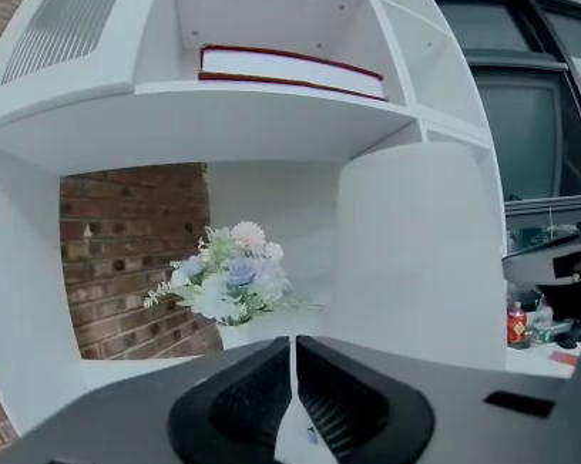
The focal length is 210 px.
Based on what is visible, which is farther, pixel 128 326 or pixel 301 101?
pixel 128 326

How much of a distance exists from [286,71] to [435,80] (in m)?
0.521

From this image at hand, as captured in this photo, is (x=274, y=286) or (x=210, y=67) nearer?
(x=210, y=67)

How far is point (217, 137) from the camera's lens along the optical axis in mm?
324

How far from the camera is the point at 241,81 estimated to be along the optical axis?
21.6cm

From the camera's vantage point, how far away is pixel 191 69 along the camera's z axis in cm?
40.1

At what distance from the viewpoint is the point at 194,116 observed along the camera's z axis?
25.0 cm

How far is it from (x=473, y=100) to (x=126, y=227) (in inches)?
40.61

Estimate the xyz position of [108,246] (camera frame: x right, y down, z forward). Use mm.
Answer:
(-532, 47, 519)

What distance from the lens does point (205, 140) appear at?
1.070 ft

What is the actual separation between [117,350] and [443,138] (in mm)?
971

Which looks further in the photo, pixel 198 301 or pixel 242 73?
pixel 198 301

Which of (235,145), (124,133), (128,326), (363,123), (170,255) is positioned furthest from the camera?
(170,255)

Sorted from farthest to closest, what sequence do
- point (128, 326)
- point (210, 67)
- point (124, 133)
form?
1. point (128, 326)
2. point (124, 133)
3. point (210, 67)

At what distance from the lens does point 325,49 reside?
46.2 centimetres

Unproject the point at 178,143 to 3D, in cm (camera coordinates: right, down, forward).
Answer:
(-18.8, -14.9, 32.0)

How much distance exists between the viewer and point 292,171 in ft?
2.807

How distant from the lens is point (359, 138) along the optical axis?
378 mm

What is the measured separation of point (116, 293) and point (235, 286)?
1.723 ft

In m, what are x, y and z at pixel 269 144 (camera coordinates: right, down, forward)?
(-0.038, -0.163, 0.379)

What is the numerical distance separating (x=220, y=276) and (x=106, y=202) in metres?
0.529

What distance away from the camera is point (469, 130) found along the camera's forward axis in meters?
0.340

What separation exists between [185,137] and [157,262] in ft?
1.792
